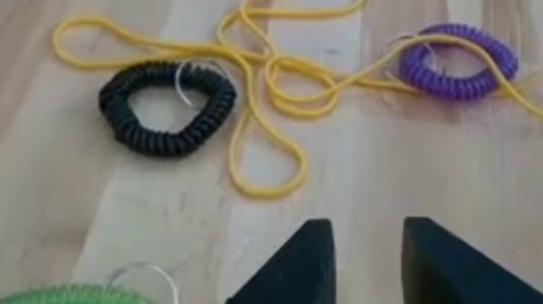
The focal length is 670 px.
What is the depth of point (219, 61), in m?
0.288
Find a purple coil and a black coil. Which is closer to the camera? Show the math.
Purple coil: pixel (440, 86), depth ≈ 28.1 cm
Black coil: pixel (163, 144), depth ≈ 24.5 cm
Depths: 24.5 < 28.1
Closer: black coil
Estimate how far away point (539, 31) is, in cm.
32.6
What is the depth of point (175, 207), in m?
0.233
